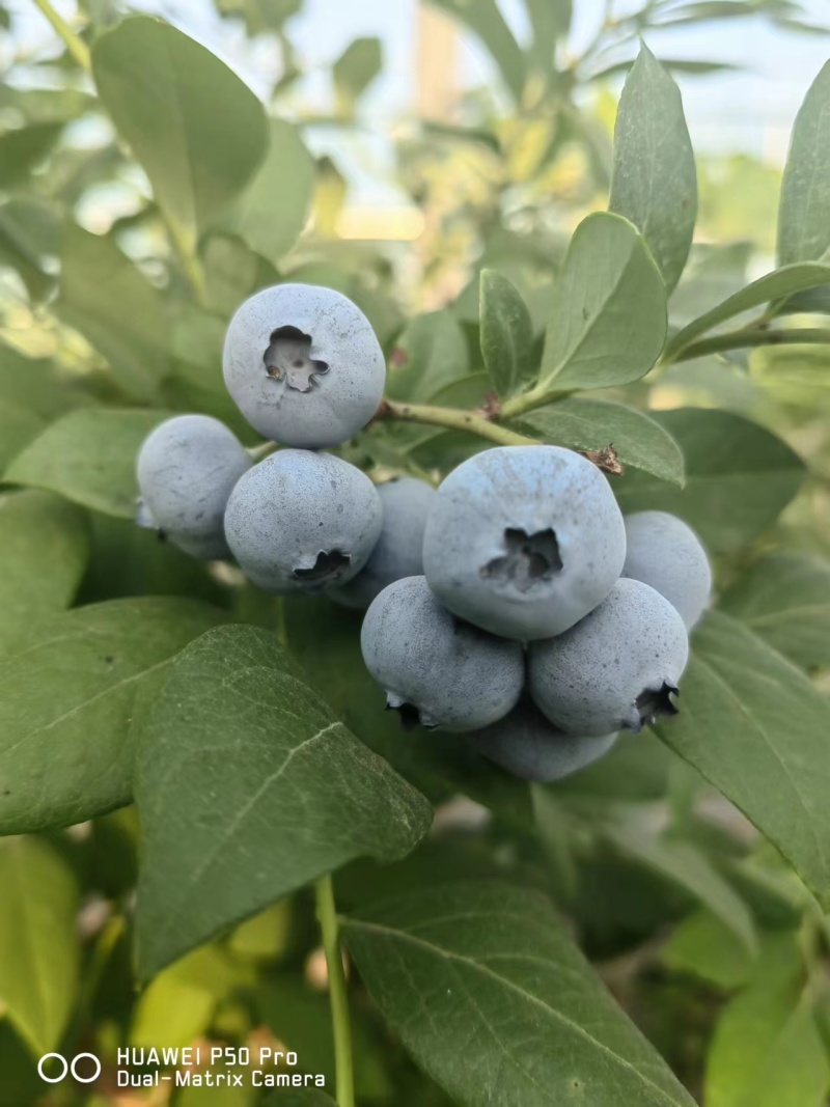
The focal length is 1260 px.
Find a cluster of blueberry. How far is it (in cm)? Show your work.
Position in the image: (426, 559)
Edge pixels: (178, 417), (674, 706)
Apparent size = sqrt((674 - 178)**2 + (706 - 417)**2) = 574 px
Actual size ~ 5.3 cm
Depth = focal length * actual size / apparent size = 1260 * 5.3 / 574 = 11.6 cm
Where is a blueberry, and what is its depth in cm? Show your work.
Position in the image: (524, 542)
Edge pixels: (426, 577), (616, 506)
Apparent size = sqrt((616 - 426)**2 + (577 - 506)**2) = 203 px
Actual size ~ 1.7 cm
Depth = focal length * actual size / apparent size = 1260 * 1.7 / 203 = 10.6 cm
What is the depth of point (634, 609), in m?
0.112
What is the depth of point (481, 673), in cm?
11.3
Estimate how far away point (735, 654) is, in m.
0.136
